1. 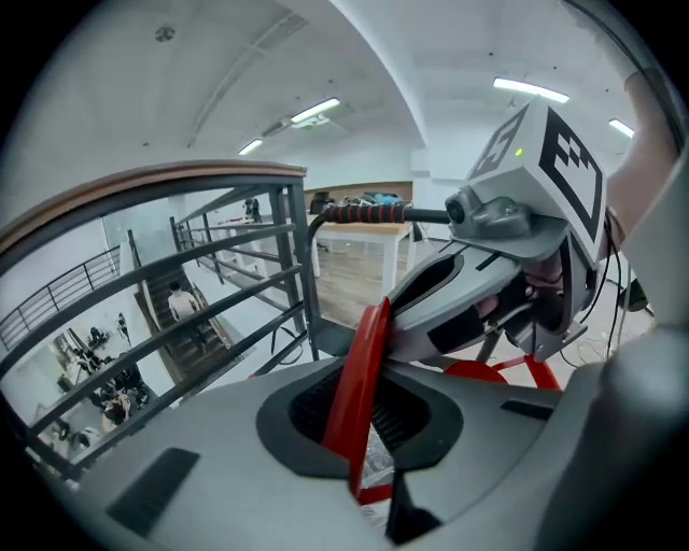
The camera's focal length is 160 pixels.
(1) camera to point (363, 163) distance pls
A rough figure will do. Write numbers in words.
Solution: Three hundred eighty-six centimetres.
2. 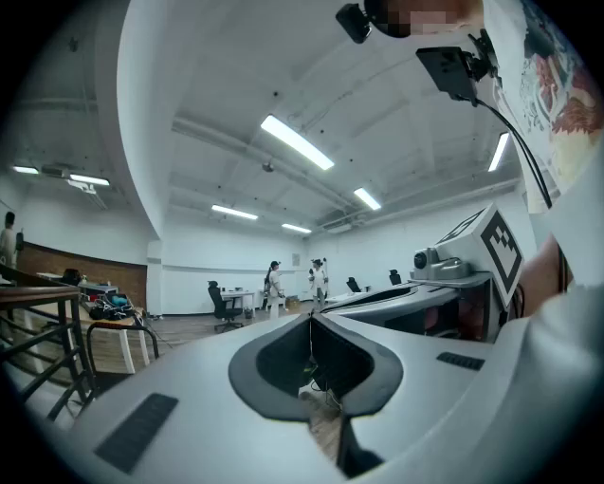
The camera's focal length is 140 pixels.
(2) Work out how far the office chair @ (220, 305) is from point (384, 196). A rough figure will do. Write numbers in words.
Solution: Five hundred fifty-eight centimetres.
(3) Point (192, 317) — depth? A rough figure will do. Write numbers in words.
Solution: Three hundred forty centimetres.
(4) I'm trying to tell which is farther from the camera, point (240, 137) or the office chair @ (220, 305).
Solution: The office chair @ (220, 305).
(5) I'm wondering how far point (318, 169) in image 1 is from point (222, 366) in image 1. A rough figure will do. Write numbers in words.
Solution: Five hundred forty-eight centimetres.
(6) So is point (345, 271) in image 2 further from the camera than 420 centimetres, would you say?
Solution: Yes.
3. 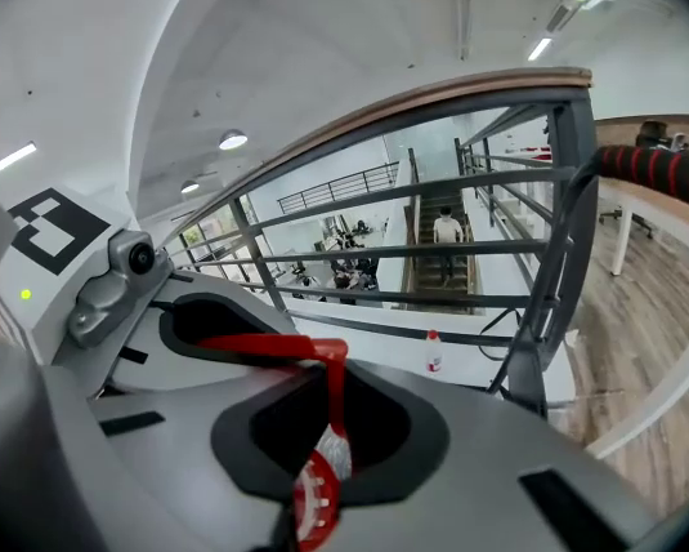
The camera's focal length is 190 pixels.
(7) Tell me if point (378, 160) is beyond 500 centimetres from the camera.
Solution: Yes.
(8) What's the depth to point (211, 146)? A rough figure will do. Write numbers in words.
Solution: Three hundred eighty-seven centimetres.
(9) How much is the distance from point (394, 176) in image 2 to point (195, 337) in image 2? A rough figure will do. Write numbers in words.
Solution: Six hundred twenty-one centimetres.
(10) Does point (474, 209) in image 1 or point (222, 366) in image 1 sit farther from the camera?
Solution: Point (222, 366) in image 1.
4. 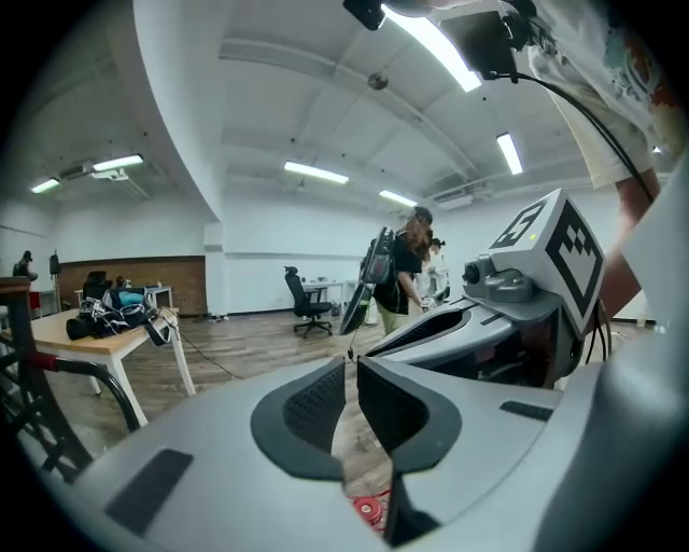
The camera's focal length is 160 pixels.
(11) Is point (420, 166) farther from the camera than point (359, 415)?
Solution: Yes.
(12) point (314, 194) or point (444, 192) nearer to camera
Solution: Point (444, 192).
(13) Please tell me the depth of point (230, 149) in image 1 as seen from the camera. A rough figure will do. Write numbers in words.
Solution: Three hundred ninety-six centimetres.
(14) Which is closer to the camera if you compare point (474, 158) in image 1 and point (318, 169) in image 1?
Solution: Point (474, 158) in image 1.
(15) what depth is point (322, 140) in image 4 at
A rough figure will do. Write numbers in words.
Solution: Two hundred fifty-eight centimetres.
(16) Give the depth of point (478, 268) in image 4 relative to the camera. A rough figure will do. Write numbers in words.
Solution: Thirteen centimetres.
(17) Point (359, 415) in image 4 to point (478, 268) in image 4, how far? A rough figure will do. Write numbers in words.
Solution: One hundred thirty centimetres.
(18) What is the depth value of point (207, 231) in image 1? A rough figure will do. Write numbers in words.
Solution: One hundred forty-three centimetres.
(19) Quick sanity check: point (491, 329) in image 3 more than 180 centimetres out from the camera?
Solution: No.
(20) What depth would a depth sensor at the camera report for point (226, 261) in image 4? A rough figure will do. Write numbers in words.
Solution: Three hundred twenty-seven centimetres.
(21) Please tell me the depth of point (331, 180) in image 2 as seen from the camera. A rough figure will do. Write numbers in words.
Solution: Three hundred sixty-eight centimetres.
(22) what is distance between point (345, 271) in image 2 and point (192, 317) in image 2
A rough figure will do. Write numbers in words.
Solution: Five hundred thirty-six centimetres.
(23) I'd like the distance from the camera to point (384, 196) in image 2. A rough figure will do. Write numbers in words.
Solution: Four hundred twenty-five centimetres.
